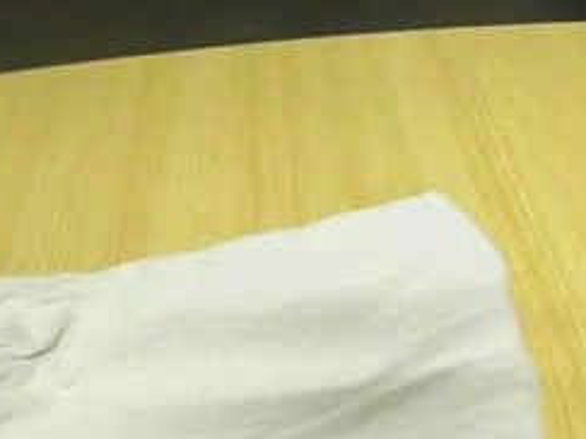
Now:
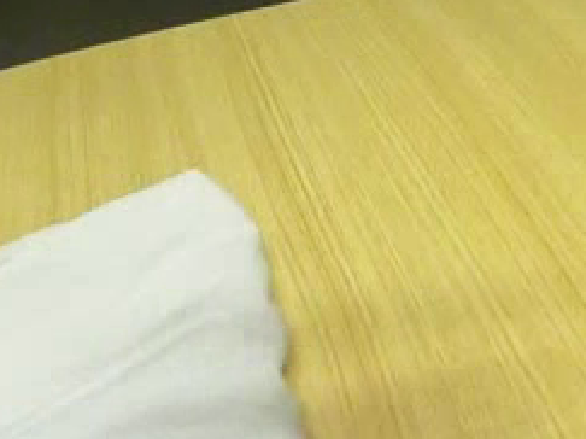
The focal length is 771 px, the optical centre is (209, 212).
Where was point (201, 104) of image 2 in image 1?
[416, 120]
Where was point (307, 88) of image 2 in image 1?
[530, 117]
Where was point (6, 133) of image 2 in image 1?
[201, 120]
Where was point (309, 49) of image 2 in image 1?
[530, 76]
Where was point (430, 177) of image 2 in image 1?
out of view
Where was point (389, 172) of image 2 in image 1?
out of view
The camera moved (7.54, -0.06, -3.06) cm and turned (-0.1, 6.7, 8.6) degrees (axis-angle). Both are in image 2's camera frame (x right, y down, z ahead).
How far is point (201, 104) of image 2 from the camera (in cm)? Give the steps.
In image 1: (416, 120)
Lens distortion: too large to triangulate
Depth: about 54.7 cm
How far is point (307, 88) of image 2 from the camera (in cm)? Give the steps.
In image 1: (530, 117)
Lens distortion: too large to triangulate
Depth: about 53.7 cm
